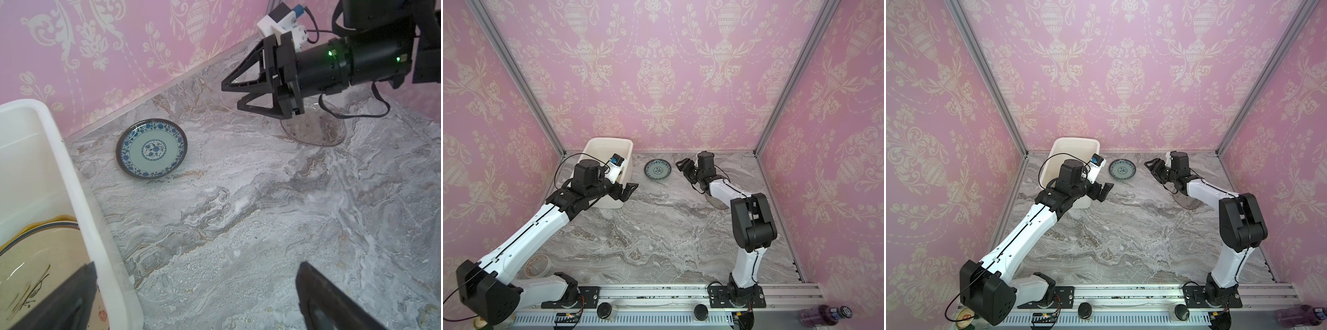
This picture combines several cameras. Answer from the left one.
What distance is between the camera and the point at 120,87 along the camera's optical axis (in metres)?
0.478

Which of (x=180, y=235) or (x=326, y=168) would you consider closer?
(x=180, y=235)

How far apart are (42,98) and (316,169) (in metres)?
0.571

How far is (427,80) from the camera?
221 mm

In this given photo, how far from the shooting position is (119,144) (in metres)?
0.421

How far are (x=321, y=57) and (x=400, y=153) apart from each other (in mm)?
371

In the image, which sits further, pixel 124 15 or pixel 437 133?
pixel 437 133

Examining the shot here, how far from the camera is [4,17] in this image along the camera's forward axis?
264 mm

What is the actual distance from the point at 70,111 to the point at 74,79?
0.072 m

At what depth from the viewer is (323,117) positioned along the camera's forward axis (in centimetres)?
53.5

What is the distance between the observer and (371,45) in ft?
0.771

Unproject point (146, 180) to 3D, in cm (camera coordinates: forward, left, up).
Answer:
(40.2, 15.1, -2.9)

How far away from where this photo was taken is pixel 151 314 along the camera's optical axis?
29.8 centimetres

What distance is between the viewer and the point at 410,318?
0.340m

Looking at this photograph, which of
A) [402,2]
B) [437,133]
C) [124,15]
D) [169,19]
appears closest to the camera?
[402,2]

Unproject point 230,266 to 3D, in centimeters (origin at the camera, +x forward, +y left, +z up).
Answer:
(34.4, -1.4, -15.3)

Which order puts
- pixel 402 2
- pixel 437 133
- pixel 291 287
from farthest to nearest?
1. pixel 437 133
2. pixel 291 287
3. pixel 402 2

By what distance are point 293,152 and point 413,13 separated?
284 millimetres

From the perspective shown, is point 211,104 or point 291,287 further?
point 211,104

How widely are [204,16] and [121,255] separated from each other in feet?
1.846

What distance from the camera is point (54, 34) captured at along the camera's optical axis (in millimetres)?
320

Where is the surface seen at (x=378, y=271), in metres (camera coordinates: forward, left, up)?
(0.367, -0.247, -0.158)
